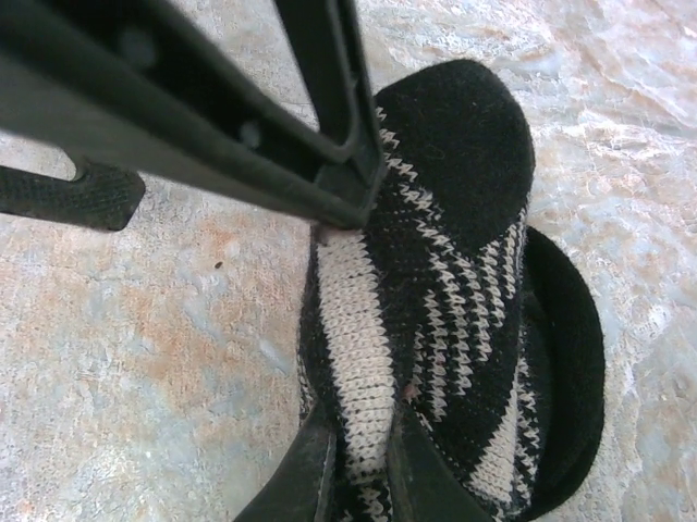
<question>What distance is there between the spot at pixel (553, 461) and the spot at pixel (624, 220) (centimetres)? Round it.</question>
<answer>10 cm</answer>
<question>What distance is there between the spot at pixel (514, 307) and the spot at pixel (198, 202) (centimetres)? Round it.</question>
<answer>10 cm</answer>
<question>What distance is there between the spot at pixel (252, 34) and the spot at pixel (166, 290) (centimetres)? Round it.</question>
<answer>12 cm</answer>
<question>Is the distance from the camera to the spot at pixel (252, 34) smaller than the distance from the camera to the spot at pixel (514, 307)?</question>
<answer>no</answer>
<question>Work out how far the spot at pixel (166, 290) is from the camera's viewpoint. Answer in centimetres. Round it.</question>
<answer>13 cm</answer>
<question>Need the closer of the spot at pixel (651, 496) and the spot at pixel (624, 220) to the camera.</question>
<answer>the spot at pixel (651, 496)</answer>
